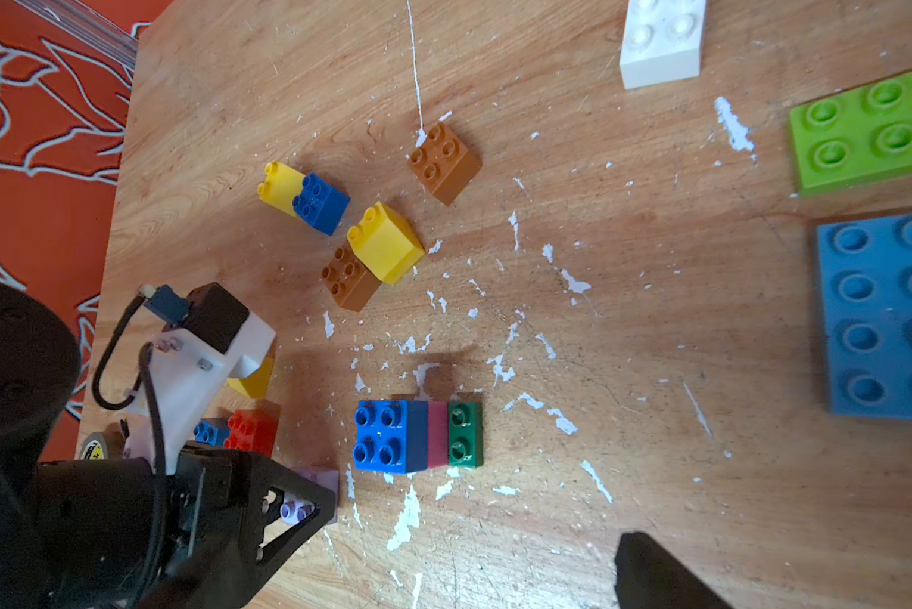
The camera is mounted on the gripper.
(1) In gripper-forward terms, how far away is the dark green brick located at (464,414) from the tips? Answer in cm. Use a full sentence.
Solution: Moving straight along its axis, the tool tip reaches the level of the dark green brick located at (464,414) after 11 cm.
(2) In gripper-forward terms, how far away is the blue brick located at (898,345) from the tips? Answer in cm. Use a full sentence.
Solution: Moving straight along its axis, the tool tip reaches the level of the blue brick located at (898,345) after 5 cm.
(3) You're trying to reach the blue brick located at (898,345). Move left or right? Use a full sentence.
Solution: Measured against the claw, the blue brick located at (898,345) lies right.
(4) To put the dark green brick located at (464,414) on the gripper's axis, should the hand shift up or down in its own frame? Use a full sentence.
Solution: For pointing at the dark green brick located at (464,414), the required vertical shift in gripper coordinates is down.
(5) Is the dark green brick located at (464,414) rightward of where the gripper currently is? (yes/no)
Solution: yes
